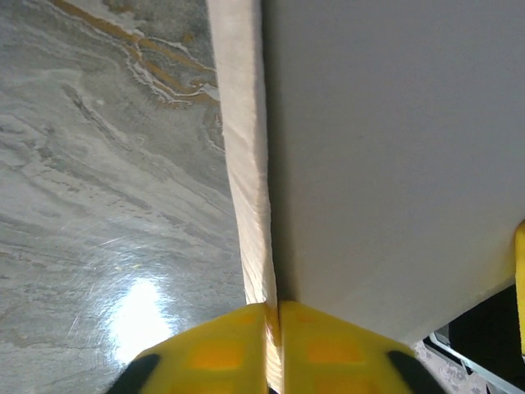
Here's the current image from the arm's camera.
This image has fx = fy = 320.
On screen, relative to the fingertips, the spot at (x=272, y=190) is higher.
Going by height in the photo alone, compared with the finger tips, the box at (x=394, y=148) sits higher.
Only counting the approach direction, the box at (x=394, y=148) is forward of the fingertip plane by 3.9cm.
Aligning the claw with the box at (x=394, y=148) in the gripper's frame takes 4.2cm to the right and 3.9cm up.
